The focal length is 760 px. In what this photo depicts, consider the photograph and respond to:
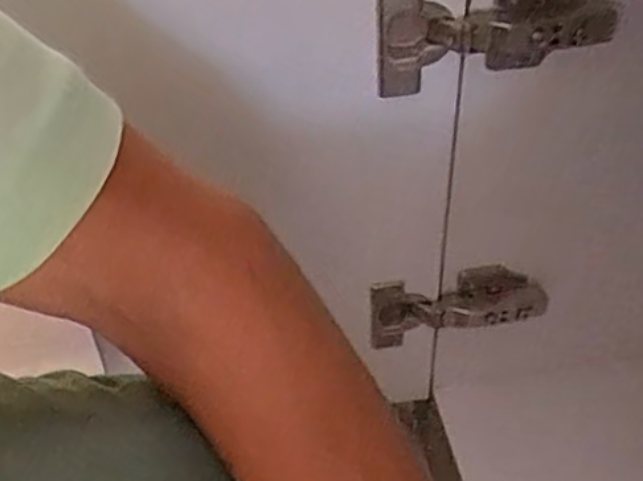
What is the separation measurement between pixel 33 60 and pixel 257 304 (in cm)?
10.0

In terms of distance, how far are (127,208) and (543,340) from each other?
0.48m

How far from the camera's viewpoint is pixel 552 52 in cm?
41.5

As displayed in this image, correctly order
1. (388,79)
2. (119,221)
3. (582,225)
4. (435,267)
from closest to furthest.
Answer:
(119,221), (388,79), (582,225), (435,267)

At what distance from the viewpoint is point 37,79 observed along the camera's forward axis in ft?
0.74

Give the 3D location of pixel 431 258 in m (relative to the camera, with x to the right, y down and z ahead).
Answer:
(0.091, 0.015, 0.629)

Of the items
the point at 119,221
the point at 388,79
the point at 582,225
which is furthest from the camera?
the point at 582,225

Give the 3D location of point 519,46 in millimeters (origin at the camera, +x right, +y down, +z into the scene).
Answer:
(106, -104, 411)

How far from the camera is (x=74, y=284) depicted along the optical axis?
232mm

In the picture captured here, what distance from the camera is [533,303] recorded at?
52.6 centimetres

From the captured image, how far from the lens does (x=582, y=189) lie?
0.54 m

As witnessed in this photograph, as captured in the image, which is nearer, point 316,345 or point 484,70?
point 316,345

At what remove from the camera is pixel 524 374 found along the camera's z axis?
628mm

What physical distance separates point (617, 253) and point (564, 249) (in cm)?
3.8

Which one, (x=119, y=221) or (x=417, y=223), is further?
(x=417, y=223)

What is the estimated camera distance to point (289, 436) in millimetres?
243

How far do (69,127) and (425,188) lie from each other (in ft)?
1.20

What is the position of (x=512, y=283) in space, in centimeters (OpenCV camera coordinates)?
(13.1, 3.0, 52.6)

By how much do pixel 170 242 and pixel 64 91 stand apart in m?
0.06

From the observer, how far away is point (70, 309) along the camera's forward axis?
0.24 m

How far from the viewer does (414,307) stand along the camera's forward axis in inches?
20.88

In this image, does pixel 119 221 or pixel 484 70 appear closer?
pixel 119 221

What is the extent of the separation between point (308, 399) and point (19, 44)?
0.14 meters
